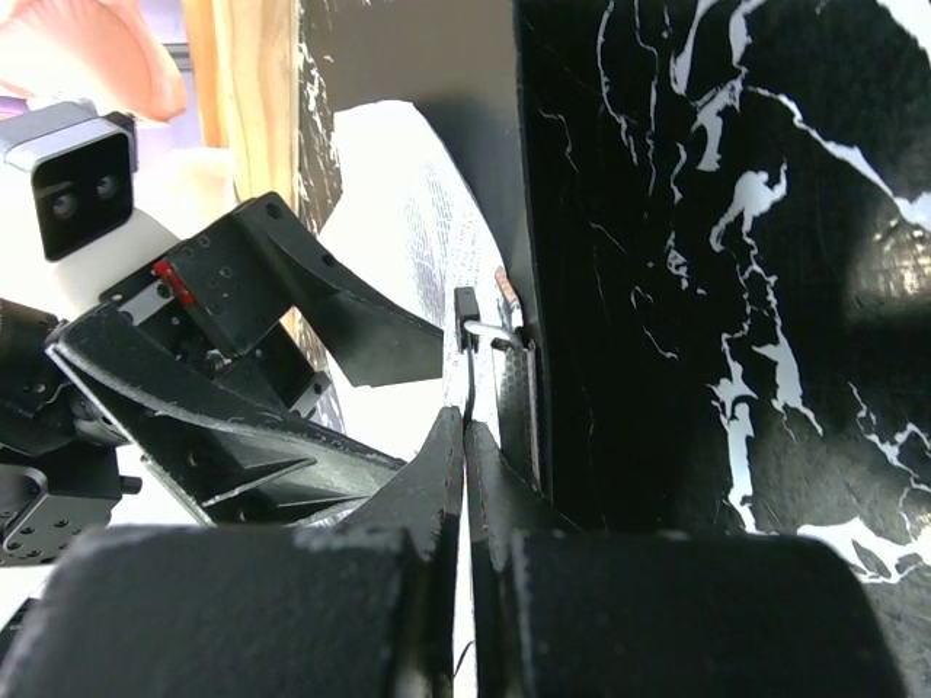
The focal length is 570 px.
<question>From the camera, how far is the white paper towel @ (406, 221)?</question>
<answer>10.6 in</answer>
